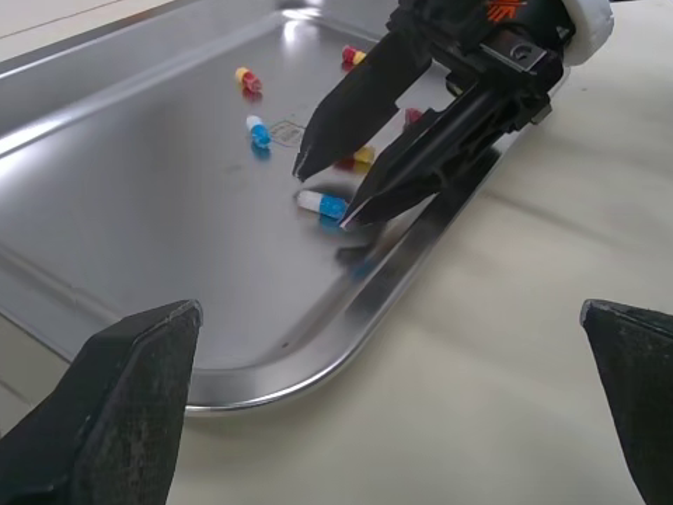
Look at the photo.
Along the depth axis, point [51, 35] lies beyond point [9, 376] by 173 mm.
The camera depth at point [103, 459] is 61 mm.
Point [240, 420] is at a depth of 153 mm.
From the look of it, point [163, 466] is 81 mm from the camera.
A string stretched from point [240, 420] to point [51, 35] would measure 286 mm.
